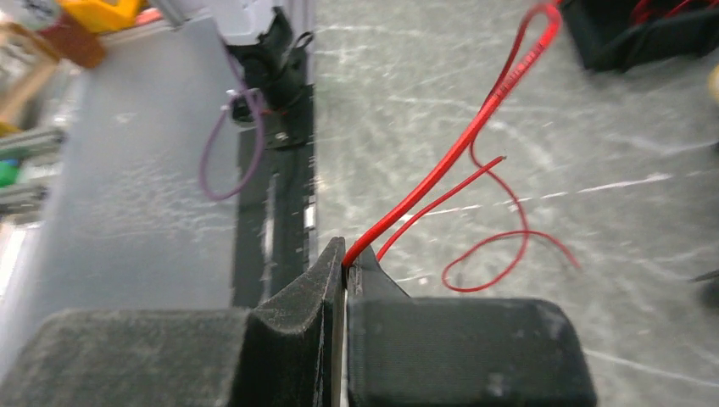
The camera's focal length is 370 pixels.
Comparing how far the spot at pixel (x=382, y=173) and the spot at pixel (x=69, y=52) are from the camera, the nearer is the spot at pixel (x=382, y=173).
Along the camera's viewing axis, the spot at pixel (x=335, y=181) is 523 millimeters out.
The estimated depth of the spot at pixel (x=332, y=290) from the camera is 92 millimeters.
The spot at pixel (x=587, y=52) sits 469 millimeters from the camera.
